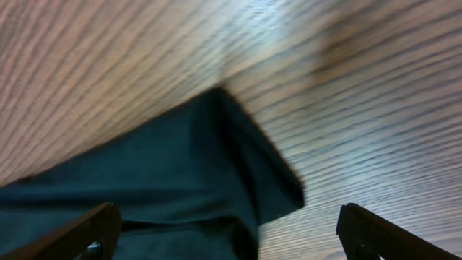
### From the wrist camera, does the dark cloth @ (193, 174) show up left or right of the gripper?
left

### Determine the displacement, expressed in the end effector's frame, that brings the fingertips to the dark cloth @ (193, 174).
29 mm to the left, then 38 mm down, then 81 mm forward

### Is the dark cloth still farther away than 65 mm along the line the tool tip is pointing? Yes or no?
Yes

